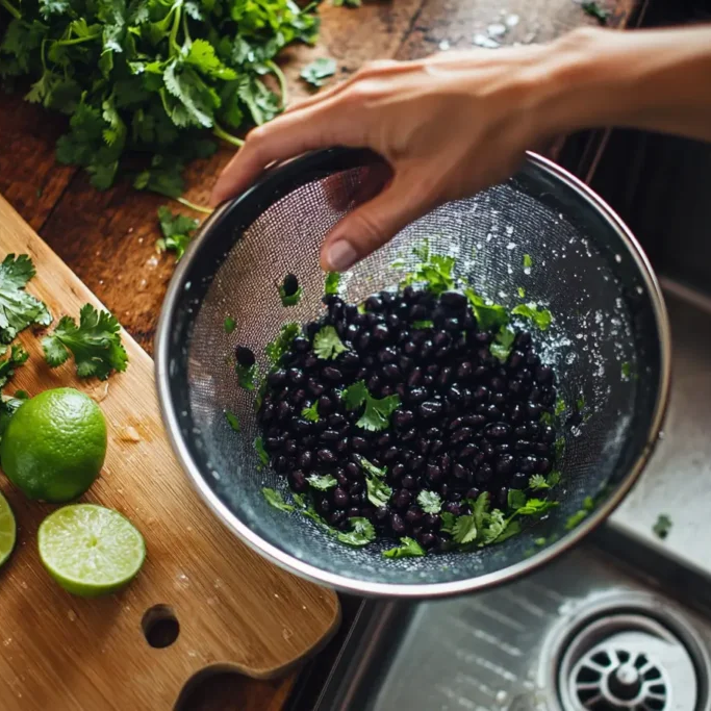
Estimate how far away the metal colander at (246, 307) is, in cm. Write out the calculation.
Opposite edges: (154, 371), (671, 371)
True size ≈ 25.2 cm
Apparent size = 671 − 154 = 517 px
Focal length ≈ 1330 px
Depth = focal length × true size / apparent size = 1330 × 25.2 / 517 = 64.8 cm
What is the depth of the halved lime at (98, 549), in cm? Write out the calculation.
Opposite edges: (37, 549), (146, 549)
True size ≈ 5.4 cm
Apparent size = 146 − 37 = 109 px
Depth = focal length × true size / apparent size = 1330 × 5.4 / 109 = 65.9 cm
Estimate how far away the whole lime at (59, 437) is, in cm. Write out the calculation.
Opposite edges: (54, 388), (54, 502)
True size ≈ 5.6 cm
Apparent size = 502 − 388 = 114 px
Depth = focal length × true size / apparent size = 1330 × 5.6 / 114 = 65.3 cm
